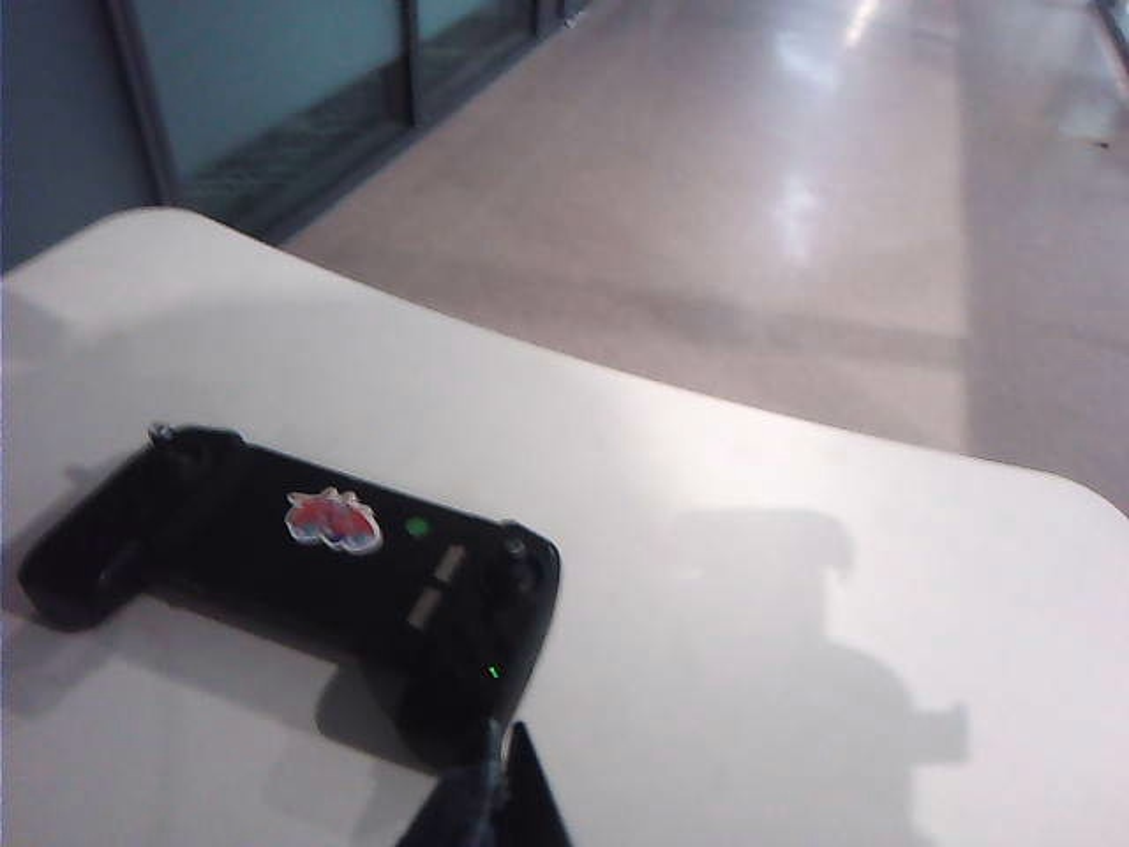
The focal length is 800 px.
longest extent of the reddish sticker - 0.042 meters.
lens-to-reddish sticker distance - 0.377 meters.
